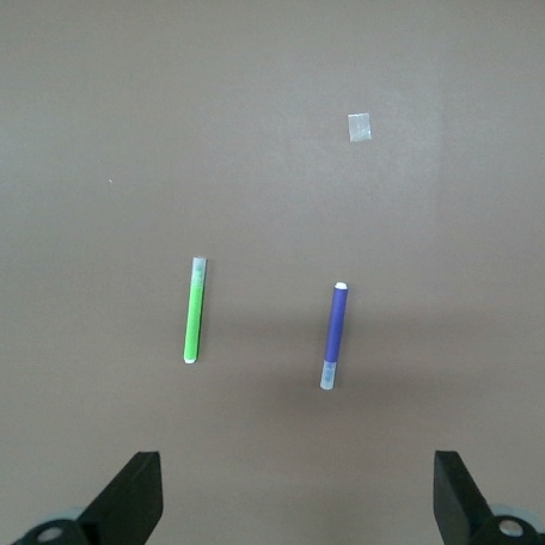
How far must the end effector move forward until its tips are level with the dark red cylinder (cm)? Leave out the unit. not found
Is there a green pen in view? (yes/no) yes
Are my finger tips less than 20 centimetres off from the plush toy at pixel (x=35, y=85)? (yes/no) no plush toy in view
